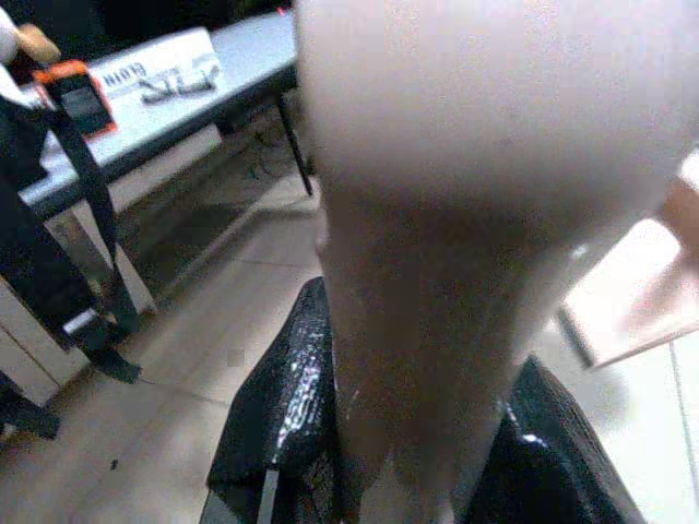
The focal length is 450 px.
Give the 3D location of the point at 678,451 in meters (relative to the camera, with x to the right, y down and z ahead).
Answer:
(0.540, 0.314, 0.735)

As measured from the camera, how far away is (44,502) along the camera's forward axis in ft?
3.003

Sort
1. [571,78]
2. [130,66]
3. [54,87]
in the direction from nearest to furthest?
[571,78]
[54,87]
[130,66]

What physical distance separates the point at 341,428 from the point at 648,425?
0.922 metres

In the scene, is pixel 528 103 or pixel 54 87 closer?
pixel 528 103

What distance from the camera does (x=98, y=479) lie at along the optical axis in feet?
3.056

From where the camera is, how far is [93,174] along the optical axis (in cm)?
48.9

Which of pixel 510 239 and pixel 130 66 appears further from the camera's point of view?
pixel 130 66

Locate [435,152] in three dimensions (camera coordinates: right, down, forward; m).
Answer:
(0.010, -0.014, 0.056)

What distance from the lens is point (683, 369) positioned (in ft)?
2.750

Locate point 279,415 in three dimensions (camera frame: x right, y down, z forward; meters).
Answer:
(-0.010, 0.020, 0.057)

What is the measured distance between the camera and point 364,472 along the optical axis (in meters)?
0.063

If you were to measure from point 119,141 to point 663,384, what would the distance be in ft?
3.253

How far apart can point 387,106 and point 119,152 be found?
556mm

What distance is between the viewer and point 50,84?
0.546 meters

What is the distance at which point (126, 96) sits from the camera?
2.557 feet

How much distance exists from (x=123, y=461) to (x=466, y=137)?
112.7 cm

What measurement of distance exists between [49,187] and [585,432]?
1.815ft

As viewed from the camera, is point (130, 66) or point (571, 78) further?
point (130, 66)

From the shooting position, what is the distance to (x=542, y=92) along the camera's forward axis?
0.055 metres

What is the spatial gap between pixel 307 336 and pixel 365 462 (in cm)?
2.0

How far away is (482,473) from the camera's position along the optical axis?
0.061 metres

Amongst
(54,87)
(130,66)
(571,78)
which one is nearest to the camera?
(571,78)
